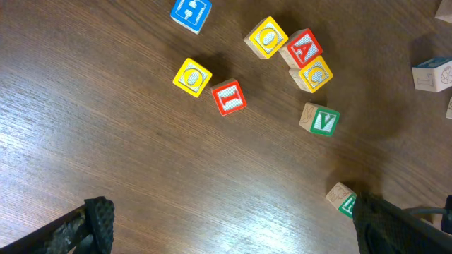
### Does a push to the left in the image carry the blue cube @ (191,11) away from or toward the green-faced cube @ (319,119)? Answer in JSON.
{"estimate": "away from"}

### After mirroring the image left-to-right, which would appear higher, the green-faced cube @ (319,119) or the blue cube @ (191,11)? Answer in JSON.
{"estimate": "the blue cube"}

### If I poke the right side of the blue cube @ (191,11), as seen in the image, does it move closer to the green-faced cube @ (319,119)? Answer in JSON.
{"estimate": "no"}

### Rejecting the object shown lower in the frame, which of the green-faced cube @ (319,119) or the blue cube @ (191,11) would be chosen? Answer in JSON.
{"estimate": "the blue cube"}

